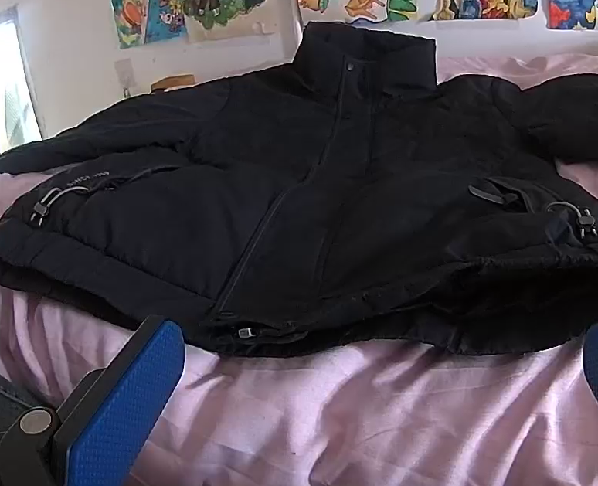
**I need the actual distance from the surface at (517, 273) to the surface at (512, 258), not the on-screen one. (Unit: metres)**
Looks like 0.010 m.

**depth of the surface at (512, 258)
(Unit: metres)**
0.248 m or so.

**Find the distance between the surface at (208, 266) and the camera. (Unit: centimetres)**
It's 33.2 cm away.

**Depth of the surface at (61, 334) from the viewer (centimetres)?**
It's roughly 34.3 cm from the lens.

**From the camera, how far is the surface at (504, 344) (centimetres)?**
26.3 cm.

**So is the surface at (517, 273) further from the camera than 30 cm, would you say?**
nope

